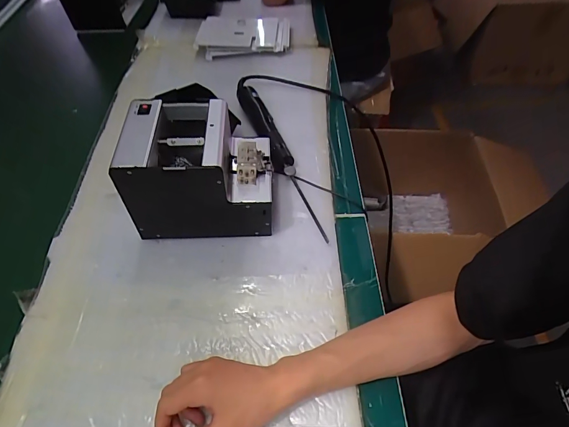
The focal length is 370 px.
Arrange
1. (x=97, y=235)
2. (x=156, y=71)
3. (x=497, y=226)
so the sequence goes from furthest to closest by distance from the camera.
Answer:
(x=497, y=226)
(x=156, y=71)
(x=97, y=235)

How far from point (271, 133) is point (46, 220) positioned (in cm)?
134.6

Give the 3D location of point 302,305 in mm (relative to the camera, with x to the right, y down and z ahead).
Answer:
(23, 114, 452)

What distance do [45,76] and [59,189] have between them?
0.519 m

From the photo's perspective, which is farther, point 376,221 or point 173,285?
point 376,221

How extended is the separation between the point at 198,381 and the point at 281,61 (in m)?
0.699

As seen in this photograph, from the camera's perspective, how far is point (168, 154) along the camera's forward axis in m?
0.524

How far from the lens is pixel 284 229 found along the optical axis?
0.524m

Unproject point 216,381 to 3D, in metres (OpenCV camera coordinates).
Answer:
(-0.064, 0.158, 0.344)

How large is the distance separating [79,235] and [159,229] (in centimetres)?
12.0

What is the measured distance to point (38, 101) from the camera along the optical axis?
1178 millimetres

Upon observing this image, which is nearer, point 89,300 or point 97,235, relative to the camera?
point 89,300

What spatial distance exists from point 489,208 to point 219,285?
1.361m

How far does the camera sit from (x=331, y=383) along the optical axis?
0.369m

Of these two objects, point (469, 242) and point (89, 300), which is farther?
point (469, 242)

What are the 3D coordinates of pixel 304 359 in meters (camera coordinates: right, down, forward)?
(0.021, 0.152, 0.380)

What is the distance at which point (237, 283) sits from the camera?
0.470 metres

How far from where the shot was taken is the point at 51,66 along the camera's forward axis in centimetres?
106.7

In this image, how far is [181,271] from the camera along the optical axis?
483 millimetres

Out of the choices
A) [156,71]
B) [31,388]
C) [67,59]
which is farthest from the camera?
[67,59]

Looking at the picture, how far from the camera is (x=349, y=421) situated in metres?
0.376

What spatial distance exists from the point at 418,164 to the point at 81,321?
1136 mm

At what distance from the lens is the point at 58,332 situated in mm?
434
